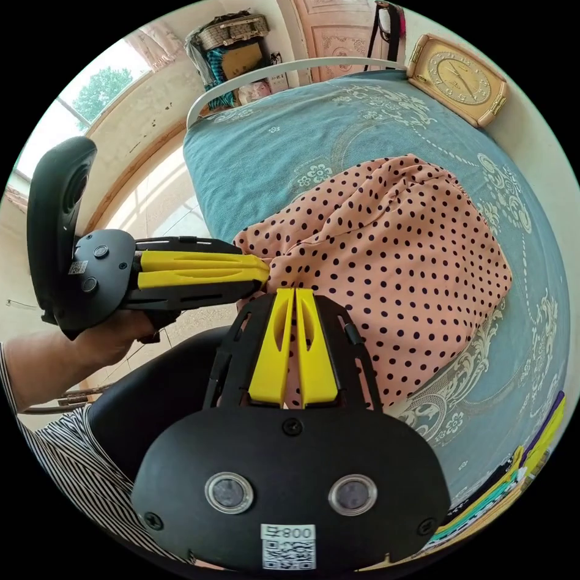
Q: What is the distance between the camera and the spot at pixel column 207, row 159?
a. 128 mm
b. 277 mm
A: b. 277 mm
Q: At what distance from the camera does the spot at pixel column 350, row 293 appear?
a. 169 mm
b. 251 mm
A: a. 169 mm
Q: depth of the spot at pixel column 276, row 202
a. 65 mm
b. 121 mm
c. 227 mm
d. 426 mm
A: c. 227 mm
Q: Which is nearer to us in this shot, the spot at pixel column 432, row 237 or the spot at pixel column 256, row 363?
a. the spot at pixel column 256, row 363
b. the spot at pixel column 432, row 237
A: a. the spot at pixel column 256, row 363
